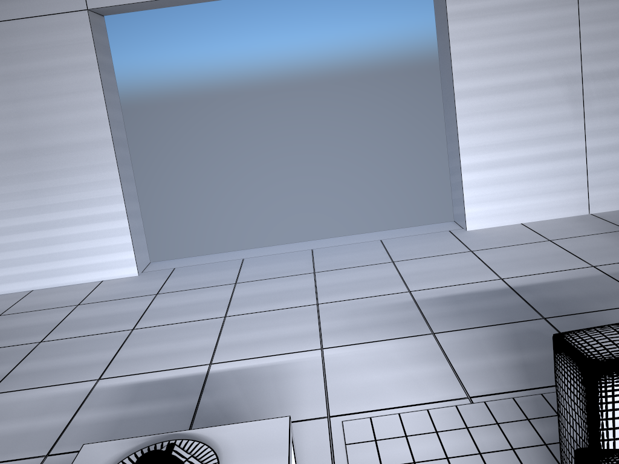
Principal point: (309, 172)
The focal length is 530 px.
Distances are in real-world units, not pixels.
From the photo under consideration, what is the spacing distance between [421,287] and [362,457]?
5.35 feet

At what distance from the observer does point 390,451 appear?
200 cm

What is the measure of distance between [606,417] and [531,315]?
1537mm

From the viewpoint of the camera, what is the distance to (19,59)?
426 centimetres

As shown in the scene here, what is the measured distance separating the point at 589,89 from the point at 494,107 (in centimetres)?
79

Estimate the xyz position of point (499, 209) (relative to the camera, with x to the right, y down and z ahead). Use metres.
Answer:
(1.62, 0.32, 4.55)

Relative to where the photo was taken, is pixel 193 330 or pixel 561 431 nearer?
pixel 561 431

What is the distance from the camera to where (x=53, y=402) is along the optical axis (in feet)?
8.79

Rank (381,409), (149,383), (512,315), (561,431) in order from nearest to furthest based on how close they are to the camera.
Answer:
(561,431), (381,409), (149,383), (512,315)

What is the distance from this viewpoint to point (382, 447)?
2.03 m

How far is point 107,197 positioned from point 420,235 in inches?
105

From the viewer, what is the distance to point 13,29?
4.23 meters

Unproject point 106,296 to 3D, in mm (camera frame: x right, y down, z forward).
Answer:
(-1581, 964, 4153)

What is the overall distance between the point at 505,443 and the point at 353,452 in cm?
56

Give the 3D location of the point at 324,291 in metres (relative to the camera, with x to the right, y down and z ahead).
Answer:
(0.10, 0.81, 3.65)

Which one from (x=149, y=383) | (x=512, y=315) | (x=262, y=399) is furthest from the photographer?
(x=512, y=315)

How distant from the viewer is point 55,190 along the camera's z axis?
14.5 feet

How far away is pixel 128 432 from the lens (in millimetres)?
2347

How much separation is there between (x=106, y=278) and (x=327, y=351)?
8.30ft

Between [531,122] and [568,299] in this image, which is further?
[531,122]

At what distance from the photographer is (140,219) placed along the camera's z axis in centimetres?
481

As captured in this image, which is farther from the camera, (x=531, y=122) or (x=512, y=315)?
(x=531, y=122)

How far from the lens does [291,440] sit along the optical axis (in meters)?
1.57
